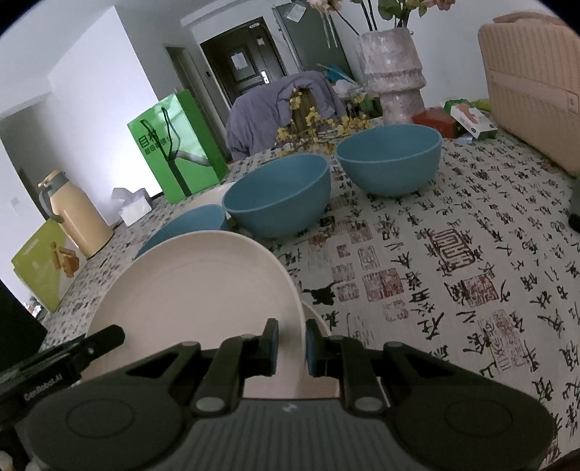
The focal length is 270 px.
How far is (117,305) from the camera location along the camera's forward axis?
200 mm

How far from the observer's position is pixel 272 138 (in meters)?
1.205

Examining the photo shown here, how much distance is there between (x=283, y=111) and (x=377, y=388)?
52.02 inches

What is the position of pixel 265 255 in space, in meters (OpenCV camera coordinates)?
(-0.016, -0.004, 0.179)

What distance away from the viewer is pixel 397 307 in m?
0.227

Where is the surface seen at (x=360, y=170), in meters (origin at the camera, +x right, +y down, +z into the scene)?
(0.085, -0.112, 0.308)

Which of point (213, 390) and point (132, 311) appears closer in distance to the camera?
point (213, 390)

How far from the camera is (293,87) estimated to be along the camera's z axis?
1.078 m

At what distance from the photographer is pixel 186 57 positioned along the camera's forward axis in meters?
3.115

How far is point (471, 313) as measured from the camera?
0.623ft

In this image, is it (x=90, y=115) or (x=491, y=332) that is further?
(x=90, y=115)

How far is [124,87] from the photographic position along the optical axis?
83.86 inches

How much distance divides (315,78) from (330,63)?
6.674ft

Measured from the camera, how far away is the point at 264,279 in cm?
18.4

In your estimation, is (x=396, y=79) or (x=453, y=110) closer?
(x=453, y=110)

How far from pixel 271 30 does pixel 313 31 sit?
6.364 ft

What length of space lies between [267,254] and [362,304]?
0.116 meters

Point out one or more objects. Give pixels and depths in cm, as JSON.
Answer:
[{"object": "tablecloth", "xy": [453, 272], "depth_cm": 22.7}]
